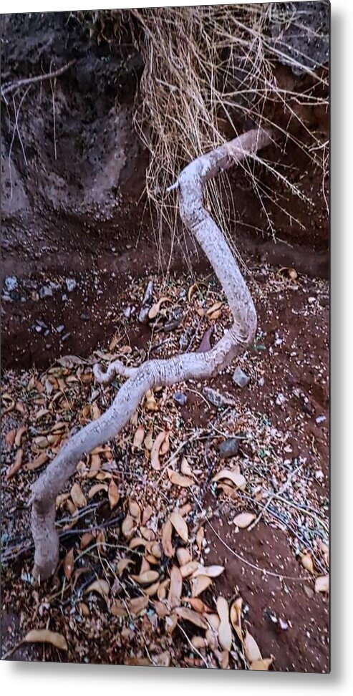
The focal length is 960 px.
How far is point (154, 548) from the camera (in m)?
1.323
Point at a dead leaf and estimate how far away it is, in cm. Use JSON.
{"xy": [224, 624], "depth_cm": 130.0}
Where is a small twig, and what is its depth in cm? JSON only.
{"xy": [273, 497], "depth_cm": 130.8}
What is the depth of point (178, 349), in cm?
133.9
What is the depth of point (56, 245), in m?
1.362
